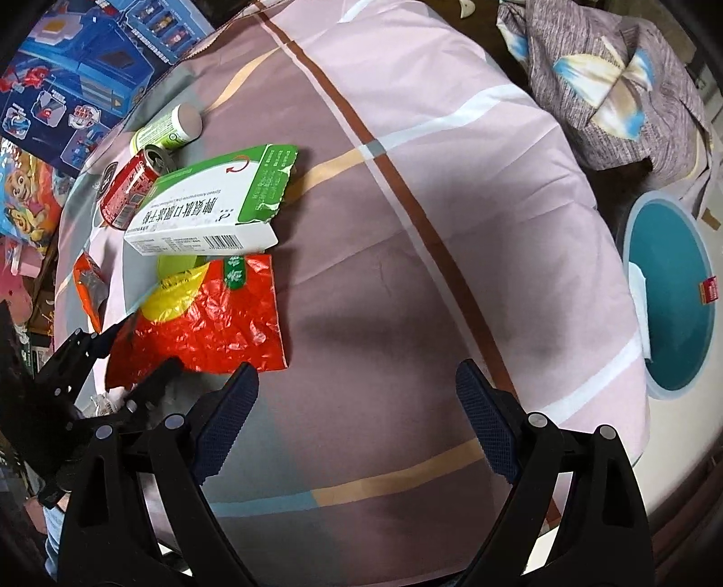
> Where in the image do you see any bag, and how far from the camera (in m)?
(217, 316), 0.156 m
